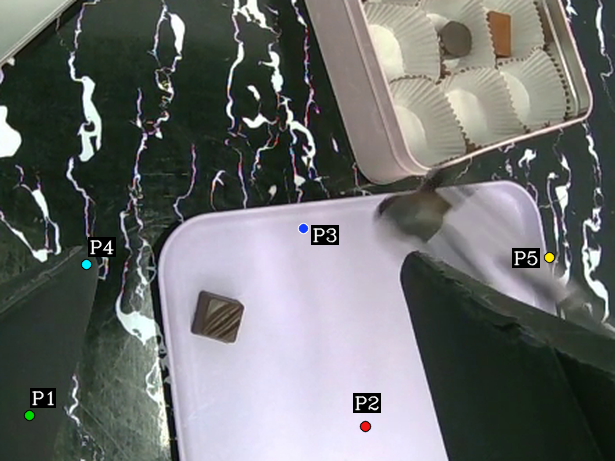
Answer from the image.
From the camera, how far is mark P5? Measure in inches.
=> 18.5 in.
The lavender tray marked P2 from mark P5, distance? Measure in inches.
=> 8.5 in.
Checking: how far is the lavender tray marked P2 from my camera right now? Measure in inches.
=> 15.0 in.
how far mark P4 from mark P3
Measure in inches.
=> 9.3 in.
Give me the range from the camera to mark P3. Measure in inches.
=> 14.5 in.
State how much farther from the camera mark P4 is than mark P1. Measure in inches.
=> 1.3 in.
